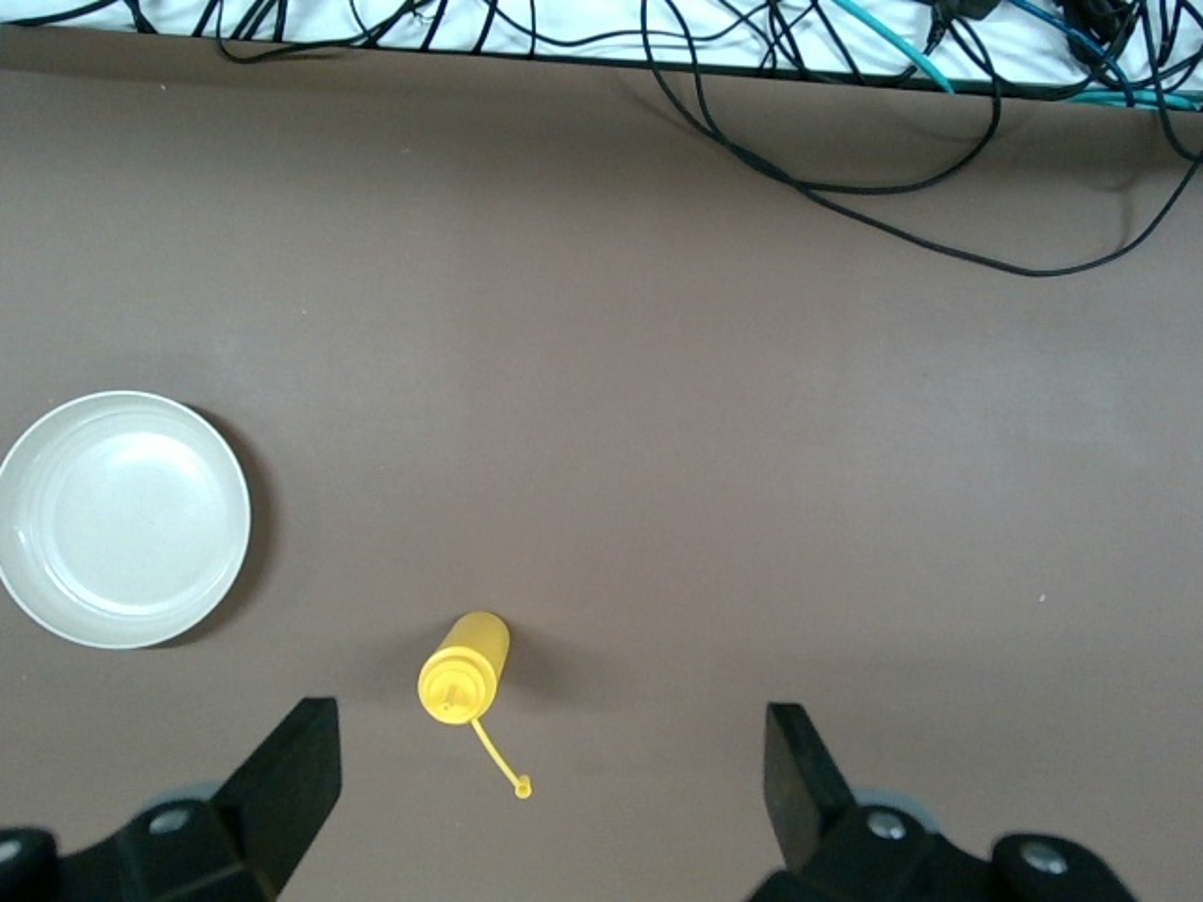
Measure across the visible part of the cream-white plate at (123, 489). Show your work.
Actual span ~ 19.9 cm
Edge pixels: (124, 391), (124, 647)
Span in pixels = 647 - 391 = 256 px
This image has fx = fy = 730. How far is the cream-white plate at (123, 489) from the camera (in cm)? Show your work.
Distance from the camera = focal length * actual span / span in pixels = 730 * 19.9 / 256 = 56.7 cm
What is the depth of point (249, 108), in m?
0.595
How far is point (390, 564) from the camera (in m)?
0.586
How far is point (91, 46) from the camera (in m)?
0.593
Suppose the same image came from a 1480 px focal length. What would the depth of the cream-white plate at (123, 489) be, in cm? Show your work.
Distance from the camera = focal length * actual span / span in pixels = 1480 * 19.9 / 256 = 115.0 cm
